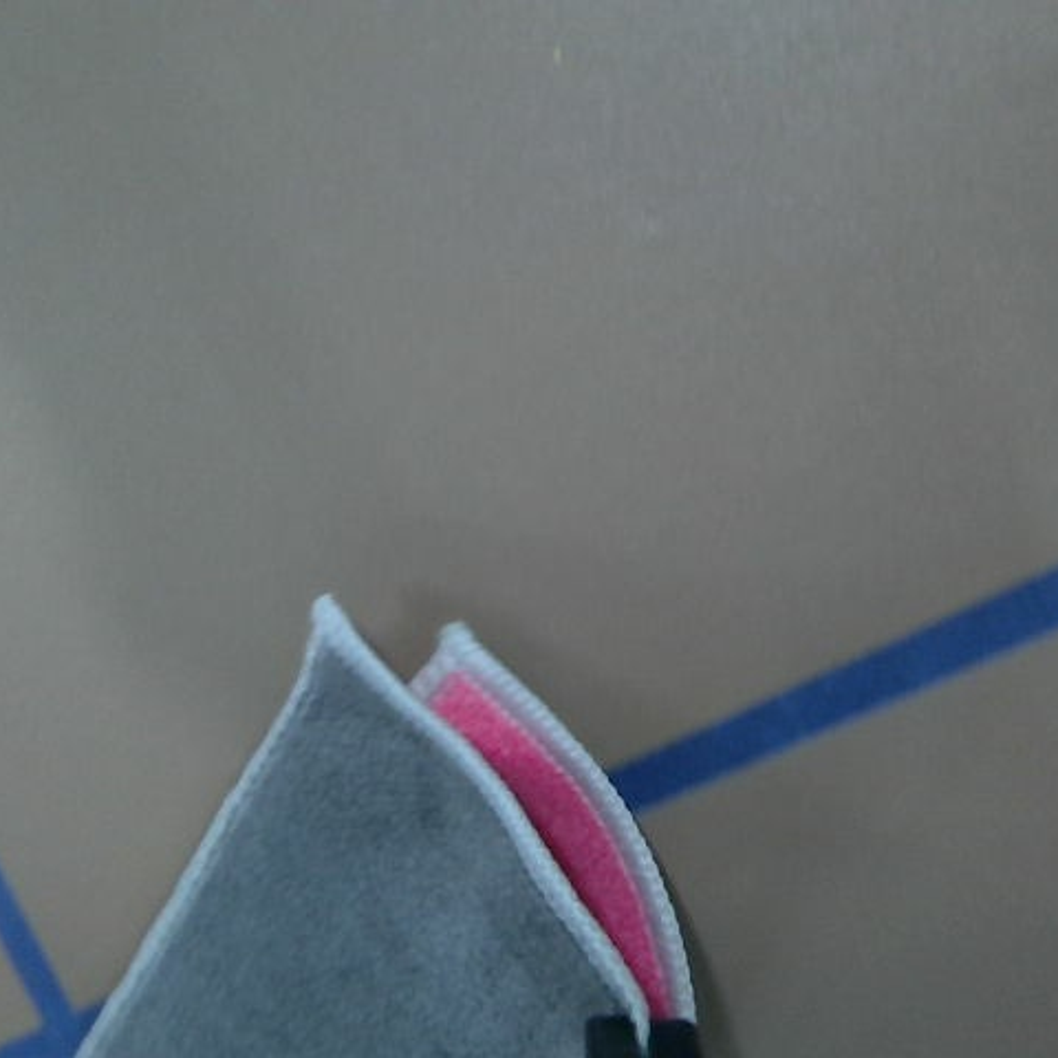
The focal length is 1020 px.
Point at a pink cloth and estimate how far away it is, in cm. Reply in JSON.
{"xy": [560, 810], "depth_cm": 19.0}
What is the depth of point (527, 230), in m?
0.192
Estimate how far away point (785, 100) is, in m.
0.179
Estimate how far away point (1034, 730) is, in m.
0.181
